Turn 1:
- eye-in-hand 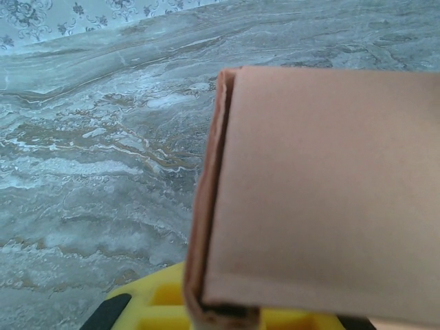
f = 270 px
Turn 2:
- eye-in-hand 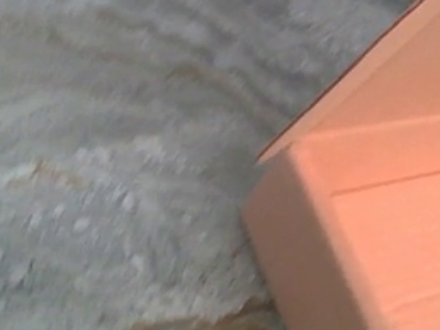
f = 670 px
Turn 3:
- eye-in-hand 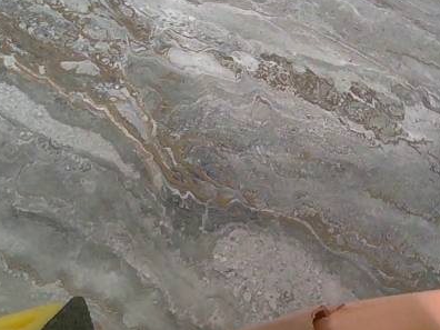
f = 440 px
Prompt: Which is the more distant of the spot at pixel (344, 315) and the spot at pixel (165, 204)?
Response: Of the pair the spot at pixel (344, 315) and the spot at pixel (165, 204), the one farther out is the spot at pixel (165, 204).

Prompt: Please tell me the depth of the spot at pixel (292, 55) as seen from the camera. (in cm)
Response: Relative to the camera, the spot at pixel (292, 55) sits at a depth of 27.5cm.

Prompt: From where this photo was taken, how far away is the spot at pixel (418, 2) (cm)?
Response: Seen from the camera, the spot at pixel (418, 2) lies at a depth of 39.1cm.

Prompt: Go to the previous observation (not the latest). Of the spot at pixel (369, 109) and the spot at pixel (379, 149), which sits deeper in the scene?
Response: Between the spot at pixel (369, 109) and the spot at pixel (379, 149), the one lying at greater depth is the spot at pixel (379, 149).

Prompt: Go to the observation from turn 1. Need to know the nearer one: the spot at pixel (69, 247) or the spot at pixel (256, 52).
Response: Of the spot at pixel (69, 247) and the spot at pixel (256, 52), the camera is closer to the spot at pixel (69, 247).

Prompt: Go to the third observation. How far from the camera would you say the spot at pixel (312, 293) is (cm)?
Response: Seen from the camera, the spot at pixel (312, 293) lies at a depth of 20.5cm.

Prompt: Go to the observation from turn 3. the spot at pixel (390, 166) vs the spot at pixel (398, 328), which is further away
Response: Depth comparison of the spot at pixel (390, 166) and the spot at pixel (398, 328): the farther is the spot at pixel (390, 166).

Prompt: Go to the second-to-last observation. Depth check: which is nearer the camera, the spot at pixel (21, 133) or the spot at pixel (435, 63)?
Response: When the spot at pixel (21, 133) and the spot at pixel (435, 63) are compared by distance to the camera, the closer is the spot at pixel (435, 63).

